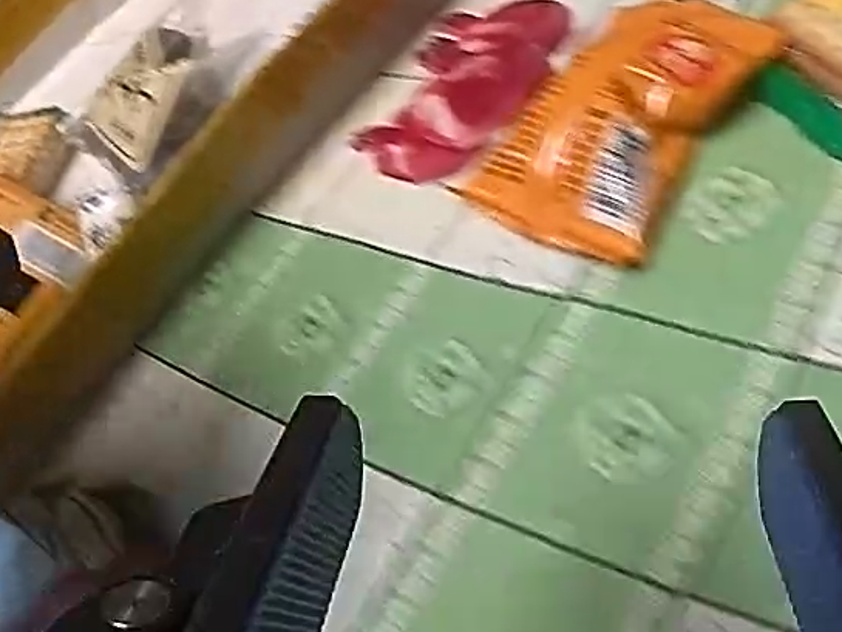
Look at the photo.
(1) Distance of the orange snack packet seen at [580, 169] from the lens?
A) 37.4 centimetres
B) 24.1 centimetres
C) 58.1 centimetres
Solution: B) 24.1 centimetres
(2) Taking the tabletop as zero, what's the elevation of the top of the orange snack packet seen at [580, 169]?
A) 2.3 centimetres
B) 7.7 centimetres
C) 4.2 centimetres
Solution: A) 2.3 centimetres
